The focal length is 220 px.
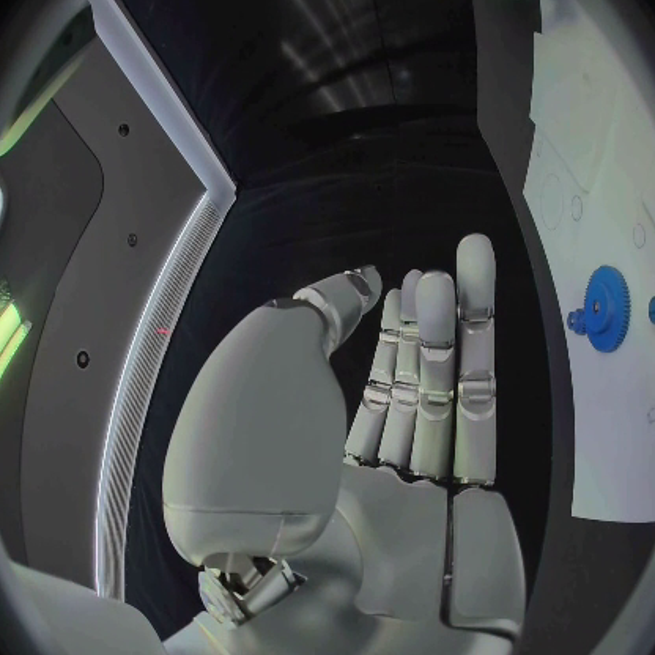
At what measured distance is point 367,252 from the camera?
763 millimetres

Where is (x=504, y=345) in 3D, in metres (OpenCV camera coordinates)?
(0.482, 0.034, 0.461)

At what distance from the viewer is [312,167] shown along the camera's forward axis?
1.143 m

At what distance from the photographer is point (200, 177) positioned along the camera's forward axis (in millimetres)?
1444

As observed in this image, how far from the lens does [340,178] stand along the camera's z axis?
98.4 centimetres

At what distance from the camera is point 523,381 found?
1.338ft

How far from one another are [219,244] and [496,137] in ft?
5.078

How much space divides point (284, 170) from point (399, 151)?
77.6cm

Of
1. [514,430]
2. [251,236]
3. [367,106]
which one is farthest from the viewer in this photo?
[251,236]

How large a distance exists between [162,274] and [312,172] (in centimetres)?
117.9

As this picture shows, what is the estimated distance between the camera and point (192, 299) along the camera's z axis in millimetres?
1296

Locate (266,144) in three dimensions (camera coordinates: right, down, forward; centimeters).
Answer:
(-42.7, -103.4, 127.1)

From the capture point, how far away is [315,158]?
116.6 centimetres

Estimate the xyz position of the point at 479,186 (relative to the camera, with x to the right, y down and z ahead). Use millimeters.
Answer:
(582, -446, 637)

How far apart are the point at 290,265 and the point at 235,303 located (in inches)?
13.72

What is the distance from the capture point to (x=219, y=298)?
1131mm

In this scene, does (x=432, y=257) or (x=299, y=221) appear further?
(x=299, y=221)

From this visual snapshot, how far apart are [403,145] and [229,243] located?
3.741ft

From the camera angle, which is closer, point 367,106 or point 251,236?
point 367,106

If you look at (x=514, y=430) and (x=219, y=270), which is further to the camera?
(x=219, y=270)

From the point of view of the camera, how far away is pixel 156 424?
109.3cm

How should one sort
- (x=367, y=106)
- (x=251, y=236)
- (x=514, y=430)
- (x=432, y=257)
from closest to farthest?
(x=514, y=430) → (x=432, y=257) → (x=367, y=106) → (x=251, y=236)

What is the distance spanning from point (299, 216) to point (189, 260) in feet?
3.155
